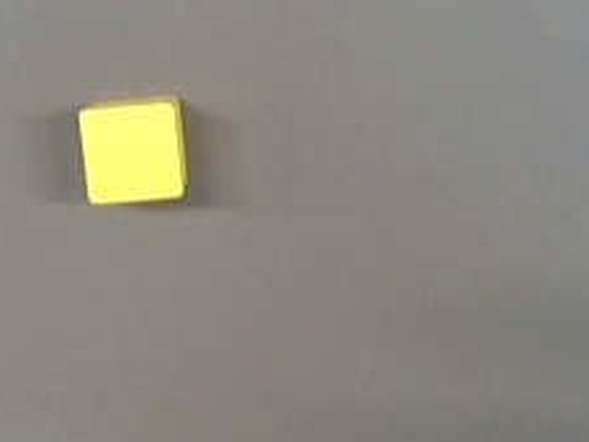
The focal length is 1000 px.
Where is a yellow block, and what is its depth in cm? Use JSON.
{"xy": [135, 134], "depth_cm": 51.5}
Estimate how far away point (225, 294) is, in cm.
57.7
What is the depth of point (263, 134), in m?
0.558
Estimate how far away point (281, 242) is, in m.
0.568
